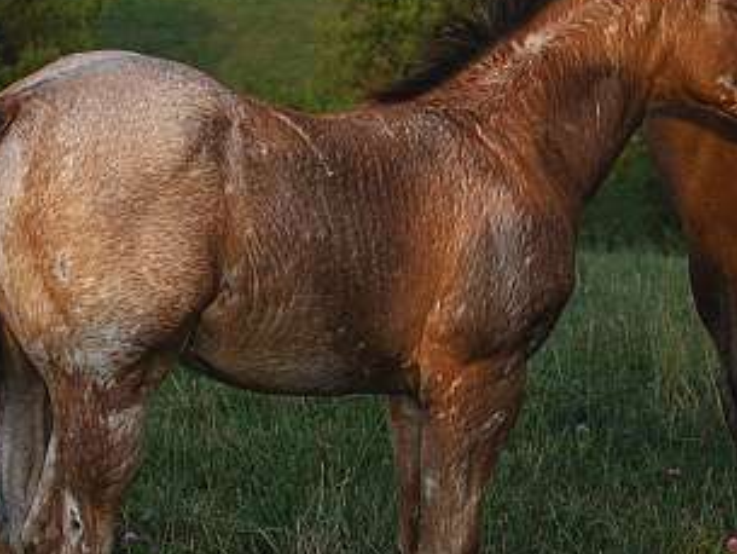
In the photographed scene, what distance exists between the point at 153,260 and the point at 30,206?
0.25 meters

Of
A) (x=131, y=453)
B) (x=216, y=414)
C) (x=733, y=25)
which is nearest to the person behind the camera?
(x=131, y=453)

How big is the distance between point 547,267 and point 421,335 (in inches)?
12.7

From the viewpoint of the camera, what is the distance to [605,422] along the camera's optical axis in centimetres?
619

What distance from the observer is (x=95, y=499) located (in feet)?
10.7

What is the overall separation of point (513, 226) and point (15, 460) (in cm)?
115

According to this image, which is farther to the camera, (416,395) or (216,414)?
(216,414)

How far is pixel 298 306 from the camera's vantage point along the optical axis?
3378 mm

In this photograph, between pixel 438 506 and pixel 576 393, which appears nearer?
pixel 438 506

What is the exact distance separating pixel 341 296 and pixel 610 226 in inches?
908

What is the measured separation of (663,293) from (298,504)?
4638 mm

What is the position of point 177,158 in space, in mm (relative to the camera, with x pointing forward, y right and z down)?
(3209, -354, -220)

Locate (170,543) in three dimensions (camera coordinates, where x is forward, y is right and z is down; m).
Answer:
(4.72, -0.55, 0.73)

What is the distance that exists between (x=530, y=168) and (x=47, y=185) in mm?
1144

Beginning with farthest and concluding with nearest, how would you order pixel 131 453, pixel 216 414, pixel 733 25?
pixel 216 414 → pixel 733 25 → pixel 131 453

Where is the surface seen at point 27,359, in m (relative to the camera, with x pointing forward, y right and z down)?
(3.48, -0.68, 0.17)

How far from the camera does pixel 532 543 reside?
467cm

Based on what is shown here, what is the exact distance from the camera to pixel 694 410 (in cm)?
623

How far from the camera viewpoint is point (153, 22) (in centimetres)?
3594

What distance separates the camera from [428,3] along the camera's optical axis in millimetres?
33947

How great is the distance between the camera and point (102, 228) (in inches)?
124

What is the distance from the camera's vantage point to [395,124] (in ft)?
12.2
